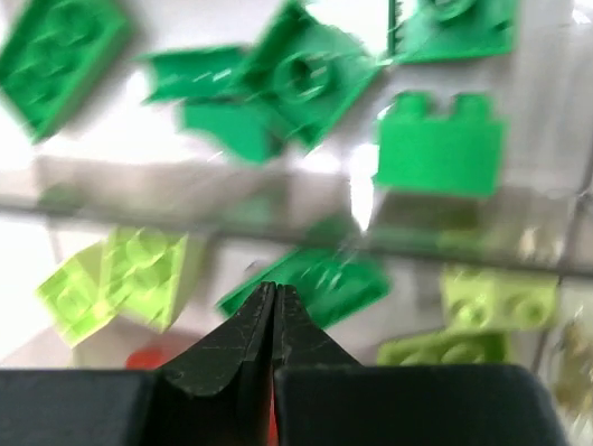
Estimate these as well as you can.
In the camera view, does sliding the top green brick near (448, 15) away from the green block near (69, 31) mean moving it right or left? right
If a person described the top green brick near (448, 15) as being to the left of the green block near (69, 31) here, did they get it right? no
If both were identical tools, which would look larger to this wrist camera, the top green brick near (448, 15) or the green block near (69, 31)? the top green brick
